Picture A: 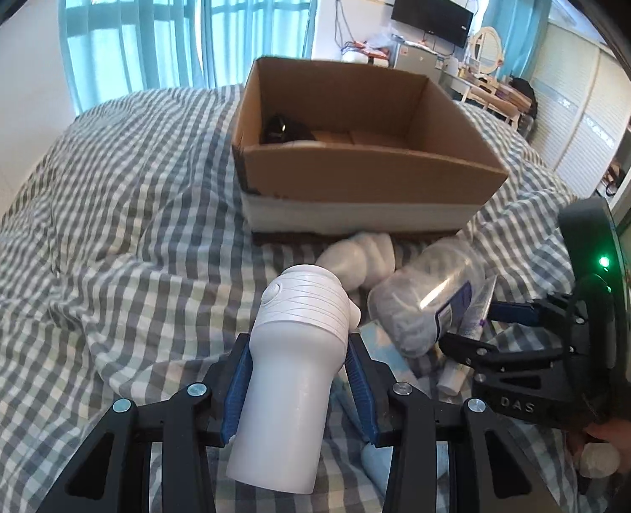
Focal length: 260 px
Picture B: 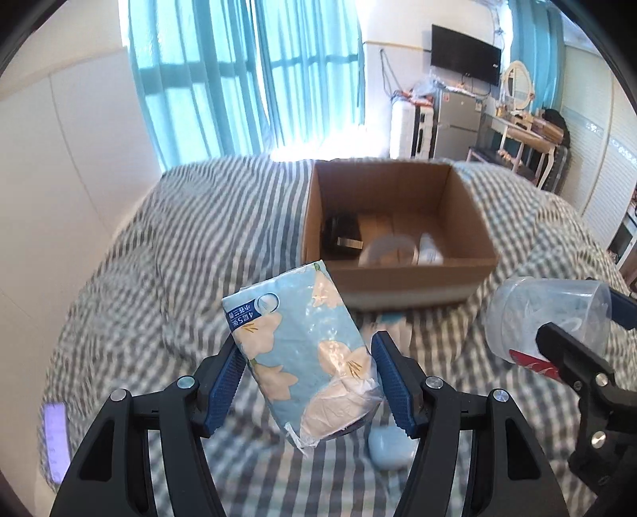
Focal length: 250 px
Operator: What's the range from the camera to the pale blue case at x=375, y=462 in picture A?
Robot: 109 mm
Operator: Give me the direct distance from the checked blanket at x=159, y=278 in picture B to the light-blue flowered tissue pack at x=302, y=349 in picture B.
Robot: 358 mm
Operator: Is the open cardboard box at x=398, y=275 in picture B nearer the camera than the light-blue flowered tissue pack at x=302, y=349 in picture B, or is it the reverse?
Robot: the light-blue flowered tissue pack
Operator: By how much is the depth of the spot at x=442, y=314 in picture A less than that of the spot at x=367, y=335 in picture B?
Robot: 109 mm
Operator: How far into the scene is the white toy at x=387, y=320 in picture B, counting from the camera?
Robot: 257 mm
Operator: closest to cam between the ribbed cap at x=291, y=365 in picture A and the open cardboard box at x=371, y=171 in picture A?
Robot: the ribbed cap
